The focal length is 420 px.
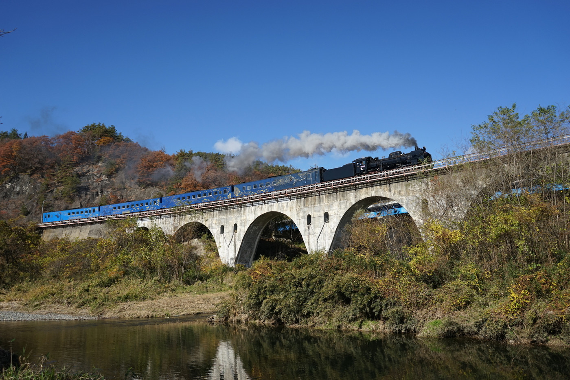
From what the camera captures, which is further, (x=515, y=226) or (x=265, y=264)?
(x=265, y=264)

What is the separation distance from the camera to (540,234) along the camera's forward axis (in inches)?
613

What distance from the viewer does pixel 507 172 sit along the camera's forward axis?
18.4m

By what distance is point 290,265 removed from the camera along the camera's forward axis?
71.2 ft

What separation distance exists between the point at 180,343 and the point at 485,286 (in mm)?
11721

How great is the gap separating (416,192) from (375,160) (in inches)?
210

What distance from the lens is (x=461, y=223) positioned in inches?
728

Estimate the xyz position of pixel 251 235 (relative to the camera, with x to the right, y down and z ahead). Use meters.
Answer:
(-3.09, 4.22, 38.81)

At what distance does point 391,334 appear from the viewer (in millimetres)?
16328

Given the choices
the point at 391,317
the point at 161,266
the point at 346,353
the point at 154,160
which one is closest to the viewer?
the point at 346,353

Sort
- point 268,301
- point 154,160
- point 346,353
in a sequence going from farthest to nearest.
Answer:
point 154,160 → point 268,301 → point 346,353

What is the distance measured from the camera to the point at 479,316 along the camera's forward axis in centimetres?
1441

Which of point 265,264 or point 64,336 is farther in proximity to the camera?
point 265,264

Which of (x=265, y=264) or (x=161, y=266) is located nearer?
(x=265, y=264)

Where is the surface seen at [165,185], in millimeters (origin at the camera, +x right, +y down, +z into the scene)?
(-20119, -786, 70688)

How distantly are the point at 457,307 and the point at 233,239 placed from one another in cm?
2556

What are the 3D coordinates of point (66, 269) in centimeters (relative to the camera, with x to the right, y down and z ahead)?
(-1763, 646, 3400)

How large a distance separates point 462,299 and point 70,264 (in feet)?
102

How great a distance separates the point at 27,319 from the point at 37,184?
183ft

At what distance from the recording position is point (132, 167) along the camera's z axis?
249 feet

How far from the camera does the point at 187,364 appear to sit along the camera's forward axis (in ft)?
41.9

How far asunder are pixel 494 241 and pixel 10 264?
117ft

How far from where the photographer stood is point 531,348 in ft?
42.0
